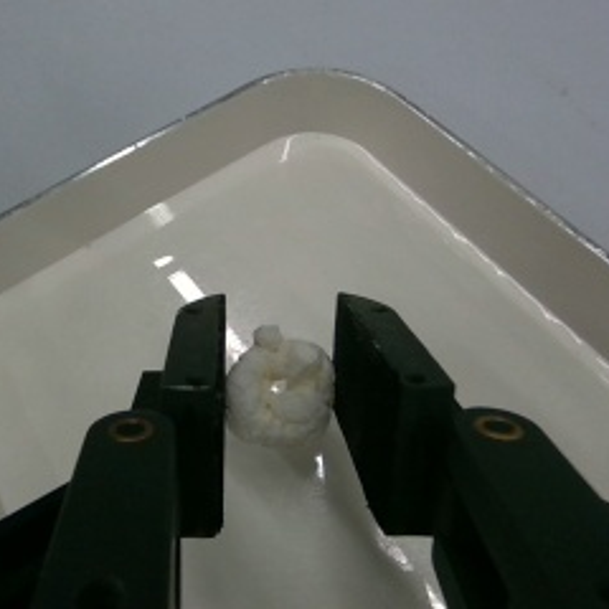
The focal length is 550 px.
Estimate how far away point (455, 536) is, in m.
0.07
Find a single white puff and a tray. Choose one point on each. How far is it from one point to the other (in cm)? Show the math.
Single white puff: pixel (280, 394), depth ≈ 9.1 cm
Tray: pixel (79, 191), depth ≈ 14.5 cm
Gap across the image ≈ 6.6 cm
Depth gap = 14.5 − 9.1 = 5.4 cm
Distance = √(gap across the image² + depth gap²) = √(6.6² + 5.4²) = 8.5 cm
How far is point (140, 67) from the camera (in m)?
0.19
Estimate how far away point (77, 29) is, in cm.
20.9
